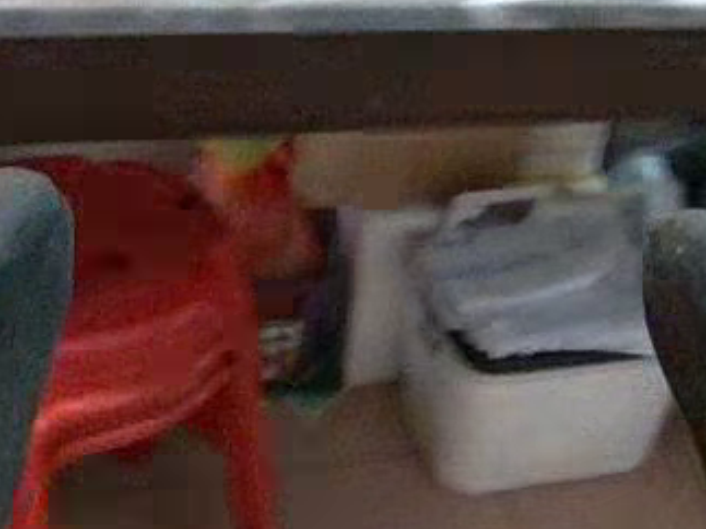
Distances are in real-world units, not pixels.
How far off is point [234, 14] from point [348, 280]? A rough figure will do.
Approximately 75cm.
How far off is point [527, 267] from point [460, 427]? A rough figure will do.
Approximately 20cm.
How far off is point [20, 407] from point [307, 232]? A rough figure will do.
Approximately 108cm.
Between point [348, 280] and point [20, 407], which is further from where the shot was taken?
Point [348, 280].
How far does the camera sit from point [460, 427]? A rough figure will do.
Approximately 106cm.
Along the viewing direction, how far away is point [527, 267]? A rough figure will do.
Approximately 108cm.
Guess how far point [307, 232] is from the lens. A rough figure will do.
Approximately 116cm.
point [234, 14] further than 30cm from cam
Yes.
